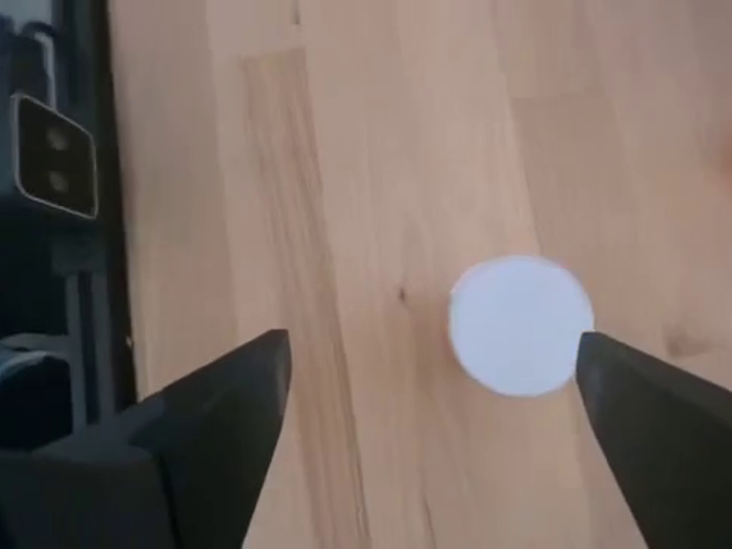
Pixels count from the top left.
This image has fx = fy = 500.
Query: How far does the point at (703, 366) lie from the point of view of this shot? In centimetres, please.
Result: I'd say 20.7cm.
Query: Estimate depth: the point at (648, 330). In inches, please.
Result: Maybe 8.3in.
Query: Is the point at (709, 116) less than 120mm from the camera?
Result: no
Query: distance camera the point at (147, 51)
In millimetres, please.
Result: 247mm from the camera.
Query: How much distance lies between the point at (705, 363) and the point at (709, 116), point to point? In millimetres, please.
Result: 114mm or so.
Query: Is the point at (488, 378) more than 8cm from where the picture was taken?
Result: yes
